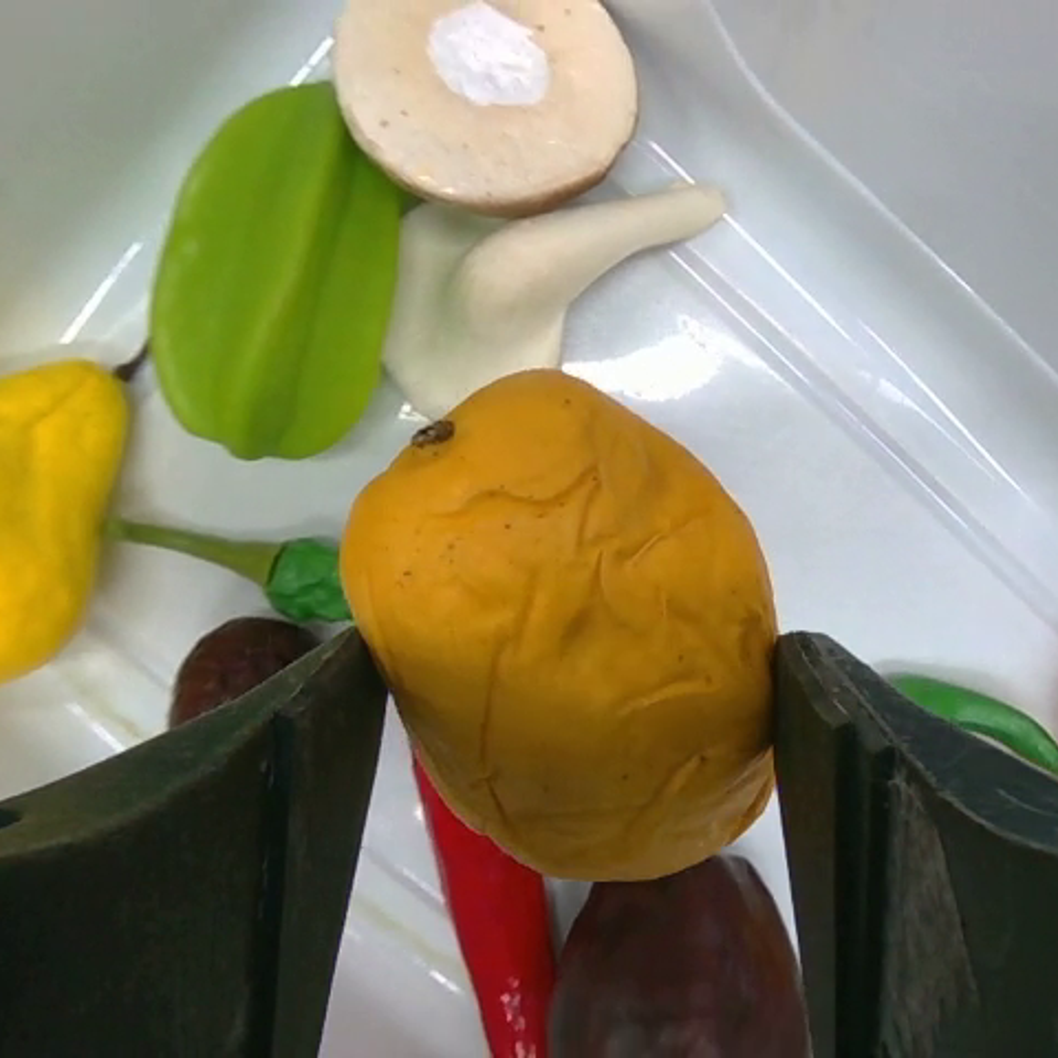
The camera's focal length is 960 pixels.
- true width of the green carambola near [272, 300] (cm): 5.6
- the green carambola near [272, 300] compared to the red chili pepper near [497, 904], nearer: green carambola
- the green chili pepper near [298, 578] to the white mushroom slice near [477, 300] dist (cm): 9.1
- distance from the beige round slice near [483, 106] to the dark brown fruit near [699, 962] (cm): 22.4
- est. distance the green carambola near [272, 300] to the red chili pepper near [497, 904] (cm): 17.6
